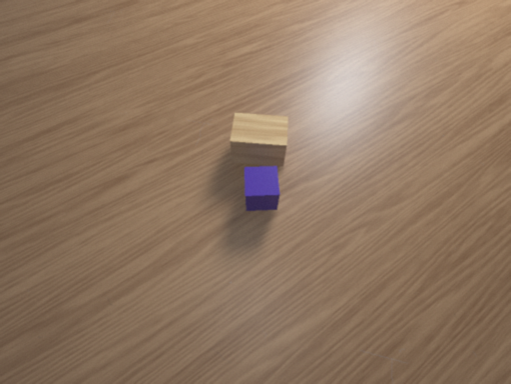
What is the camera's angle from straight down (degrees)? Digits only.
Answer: 30
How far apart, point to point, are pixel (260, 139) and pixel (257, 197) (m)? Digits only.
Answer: 0.059
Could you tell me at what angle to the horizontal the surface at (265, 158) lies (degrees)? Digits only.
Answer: 90
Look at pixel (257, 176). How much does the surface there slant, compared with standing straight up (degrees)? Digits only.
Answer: 90
